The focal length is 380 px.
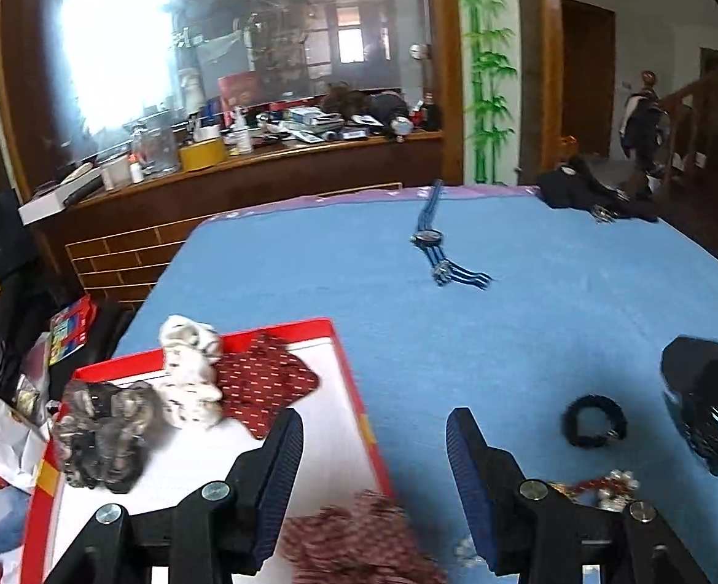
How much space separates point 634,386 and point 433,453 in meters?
0.20

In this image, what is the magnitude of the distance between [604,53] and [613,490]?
17.201 feet

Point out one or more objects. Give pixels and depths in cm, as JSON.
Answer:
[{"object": "red-and-white striped scrunchie", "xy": [360, 561], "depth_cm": 14.3}, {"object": "red-rimmed tray", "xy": [354, 395], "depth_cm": 26.0}]

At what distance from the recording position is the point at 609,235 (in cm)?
50.8

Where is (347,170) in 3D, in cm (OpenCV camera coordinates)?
(-2.6, -26.6, 79.8)

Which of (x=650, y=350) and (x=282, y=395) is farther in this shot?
(x=650, y=350)

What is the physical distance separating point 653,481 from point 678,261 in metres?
0.42

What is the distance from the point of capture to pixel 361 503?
16.1 centimetres

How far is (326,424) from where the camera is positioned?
10.41 inches

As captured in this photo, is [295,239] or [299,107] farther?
[299,107]

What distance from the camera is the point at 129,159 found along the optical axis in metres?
0.75

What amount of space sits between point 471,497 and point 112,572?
83 mm

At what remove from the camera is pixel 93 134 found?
88.4 centimetres

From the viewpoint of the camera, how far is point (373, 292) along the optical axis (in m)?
0.42

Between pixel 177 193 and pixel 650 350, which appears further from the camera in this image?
pixel 177 193

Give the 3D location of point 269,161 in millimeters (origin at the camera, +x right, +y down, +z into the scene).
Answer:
(-194, -281, 767)

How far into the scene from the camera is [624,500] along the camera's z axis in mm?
165

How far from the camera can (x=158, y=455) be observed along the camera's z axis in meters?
0.24
